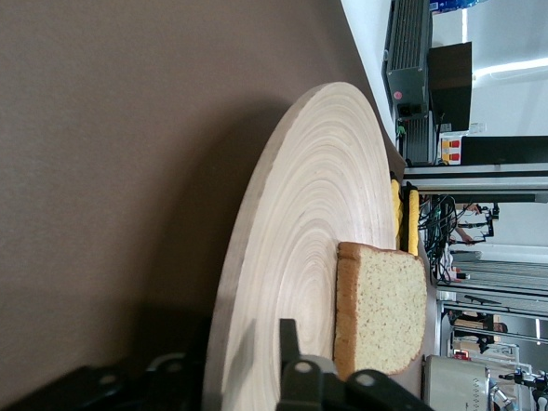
in the picture how much farther away the bread at (380, 311) is than the point at (14, 198)
209 mm
checking depth order, the point at (98, 206) or the plate at (298, 218) nearer the camera?
The point at (98, 206)
Please give distance of the plate at (298, 218) from the bread at (380, 311).
146 mm
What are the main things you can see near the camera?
bread slice, wooden board, black gripper, brown surface
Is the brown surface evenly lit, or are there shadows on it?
there are shadows on it
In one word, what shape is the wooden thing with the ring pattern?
round
